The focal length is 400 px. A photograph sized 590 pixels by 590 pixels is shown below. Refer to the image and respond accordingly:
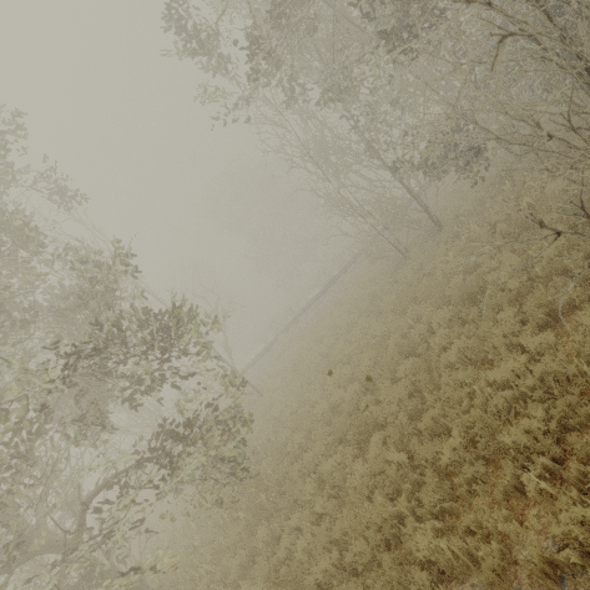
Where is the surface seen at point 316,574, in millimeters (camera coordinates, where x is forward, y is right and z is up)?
(6156, 348, -4452)

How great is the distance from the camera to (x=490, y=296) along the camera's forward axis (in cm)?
938

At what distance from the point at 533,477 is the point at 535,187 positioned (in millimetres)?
9003

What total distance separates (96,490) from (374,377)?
7.45 m

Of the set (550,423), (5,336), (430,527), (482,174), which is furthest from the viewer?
(482,174)

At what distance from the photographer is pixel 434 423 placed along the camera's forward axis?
22.9ft

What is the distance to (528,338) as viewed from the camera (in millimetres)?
6300

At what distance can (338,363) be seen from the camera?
1513 cm

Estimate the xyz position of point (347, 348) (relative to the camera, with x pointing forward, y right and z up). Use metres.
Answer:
(14.17, 1.91, -1.95)

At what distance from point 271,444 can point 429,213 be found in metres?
11.4

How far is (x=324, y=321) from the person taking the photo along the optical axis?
22453mm

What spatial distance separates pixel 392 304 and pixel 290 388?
6.07 metres

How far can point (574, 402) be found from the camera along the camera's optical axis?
4.94 meters

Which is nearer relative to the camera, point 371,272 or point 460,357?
point 460,357

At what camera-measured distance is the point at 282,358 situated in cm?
2389

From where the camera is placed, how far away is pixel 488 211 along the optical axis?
569 inches

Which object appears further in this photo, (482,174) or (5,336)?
(482,174)

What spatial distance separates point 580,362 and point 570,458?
5.92ft

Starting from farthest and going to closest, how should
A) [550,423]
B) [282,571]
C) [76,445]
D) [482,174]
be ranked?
[482,174], [76,445], [282,571], [550,423]

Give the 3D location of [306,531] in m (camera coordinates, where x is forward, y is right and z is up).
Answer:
(7.84, 0.24, -4.78)

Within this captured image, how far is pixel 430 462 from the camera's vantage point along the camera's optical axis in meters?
6.73

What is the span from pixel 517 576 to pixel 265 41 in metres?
10.7

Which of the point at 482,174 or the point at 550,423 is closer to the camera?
the point at 550,423
